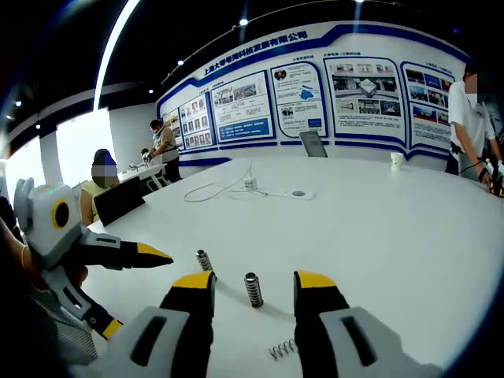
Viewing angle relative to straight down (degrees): 71
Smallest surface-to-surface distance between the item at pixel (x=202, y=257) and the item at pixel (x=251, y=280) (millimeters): 70
